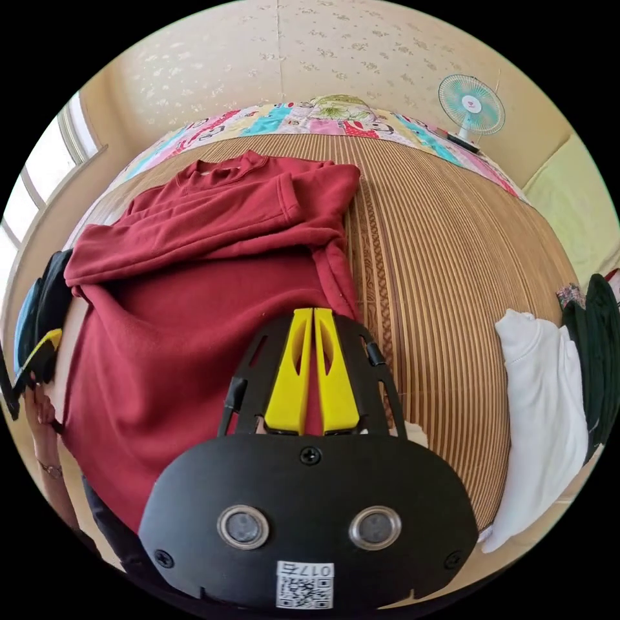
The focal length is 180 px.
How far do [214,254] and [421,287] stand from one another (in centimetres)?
20.7

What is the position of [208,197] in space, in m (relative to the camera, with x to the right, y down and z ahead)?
(-0.132, -0.158, 0.188)

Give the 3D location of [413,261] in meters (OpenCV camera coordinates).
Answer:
(0.109, -0.057, 0.164)

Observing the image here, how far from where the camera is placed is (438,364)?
4.96 inches

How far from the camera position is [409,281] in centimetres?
15.5

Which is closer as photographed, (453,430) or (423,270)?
(453,430)

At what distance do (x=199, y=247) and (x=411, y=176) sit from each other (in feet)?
1.170

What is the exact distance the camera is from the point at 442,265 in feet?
0.534

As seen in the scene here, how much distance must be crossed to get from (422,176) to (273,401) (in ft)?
1.368

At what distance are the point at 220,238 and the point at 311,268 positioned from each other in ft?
0.316

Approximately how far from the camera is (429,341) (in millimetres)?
134

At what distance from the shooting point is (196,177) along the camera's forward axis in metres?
0.231

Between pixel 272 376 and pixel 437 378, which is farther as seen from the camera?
pixel 437 378

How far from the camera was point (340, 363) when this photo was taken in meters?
0.082

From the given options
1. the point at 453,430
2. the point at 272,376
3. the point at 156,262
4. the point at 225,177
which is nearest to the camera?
the point at 272,376

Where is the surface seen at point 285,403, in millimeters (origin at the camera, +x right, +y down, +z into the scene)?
(-9, 34, 65)

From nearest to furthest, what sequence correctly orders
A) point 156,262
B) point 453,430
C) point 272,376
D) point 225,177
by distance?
1. point 272,376
2. point 453,430
3. point 156,262
4. point 225,177

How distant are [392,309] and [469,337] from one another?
8.9 centimetres

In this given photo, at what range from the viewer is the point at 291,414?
2.42 inches

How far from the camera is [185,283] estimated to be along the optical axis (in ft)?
0.517

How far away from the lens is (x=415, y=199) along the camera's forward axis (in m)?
0.208

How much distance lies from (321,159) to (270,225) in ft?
0.714

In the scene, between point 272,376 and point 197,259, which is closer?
point 272,376
